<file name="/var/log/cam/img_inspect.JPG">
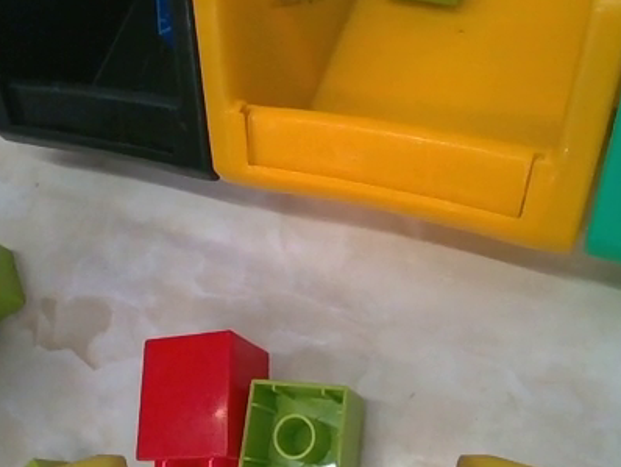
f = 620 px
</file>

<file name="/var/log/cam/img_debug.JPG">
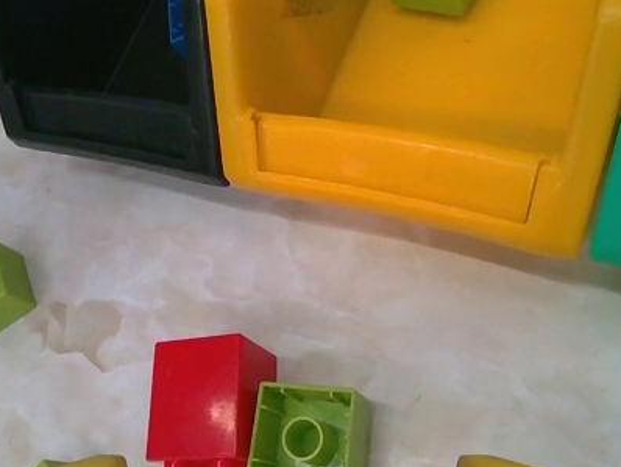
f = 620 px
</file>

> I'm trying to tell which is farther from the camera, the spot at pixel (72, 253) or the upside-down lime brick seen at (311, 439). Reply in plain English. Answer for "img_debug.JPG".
The spot at pixel (72, 253).
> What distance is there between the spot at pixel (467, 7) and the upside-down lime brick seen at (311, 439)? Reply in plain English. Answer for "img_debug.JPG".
I get 17.6 cm.
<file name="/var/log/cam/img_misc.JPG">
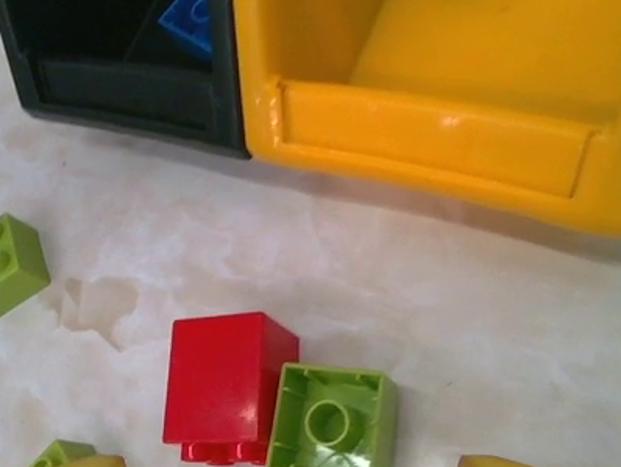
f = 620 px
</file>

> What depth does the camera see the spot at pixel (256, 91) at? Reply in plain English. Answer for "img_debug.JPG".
21.1 cm.
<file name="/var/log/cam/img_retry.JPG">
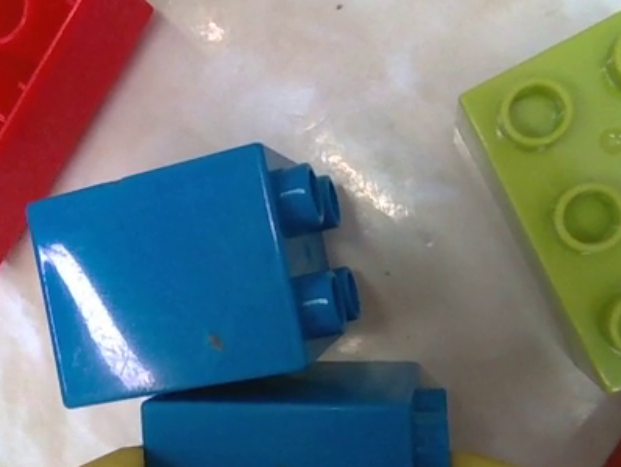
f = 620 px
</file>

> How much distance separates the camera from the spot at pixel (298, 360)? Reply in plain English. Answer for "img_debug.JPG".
About 21.8 cm from the camera.
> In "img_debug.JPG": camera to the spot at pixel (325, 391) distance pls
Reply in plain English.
About 18.3 cm from the camera.
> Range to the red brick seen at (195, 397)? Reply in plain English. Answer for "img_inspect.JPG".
That's 18.6 cm.
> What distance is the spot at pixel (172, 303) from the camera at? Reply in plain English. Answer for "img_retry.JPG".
Somewhere near 8.6 cm.
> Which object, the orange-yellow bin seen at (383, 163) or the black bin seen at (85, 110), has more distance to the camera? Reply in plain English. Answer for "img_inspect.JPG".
My answer is the black bin.
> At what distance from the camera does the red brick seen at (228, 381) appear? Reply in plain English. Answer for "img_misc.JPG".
The red brick seen at (228, 381) sits about 18.0 cm away.
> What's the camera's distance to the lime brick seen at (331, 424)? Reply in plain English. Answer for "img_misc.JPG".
It's about 18.3 cm away.
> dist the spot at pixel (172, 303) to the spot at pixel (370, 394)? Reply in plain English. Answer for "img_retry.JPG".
roughly 3.1 cm
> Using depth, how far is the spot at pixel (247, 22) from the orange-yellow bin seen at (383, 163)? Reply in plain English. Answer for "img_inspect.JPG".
My estimate is 6.4 cm.
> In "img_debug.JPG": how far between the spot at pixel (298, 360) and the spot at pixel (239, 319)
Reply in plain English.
Somewhere around 3.0 cm.
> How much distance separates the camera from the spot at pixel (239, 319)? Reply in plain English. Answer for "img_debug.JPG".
Looks like 23.2 cm.
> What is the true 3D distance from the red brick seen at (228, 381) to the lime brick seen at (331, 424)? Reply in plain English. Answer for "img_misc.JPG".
The distance is about 3.3 cm.
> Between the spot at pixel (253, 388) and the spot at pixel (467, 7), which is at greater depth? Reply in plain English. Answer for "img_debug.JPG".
the spot at pixel (467, 7)
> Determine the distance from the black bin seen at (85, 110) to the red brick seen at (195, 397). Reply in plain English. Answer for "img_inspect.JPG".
~12.5 cm
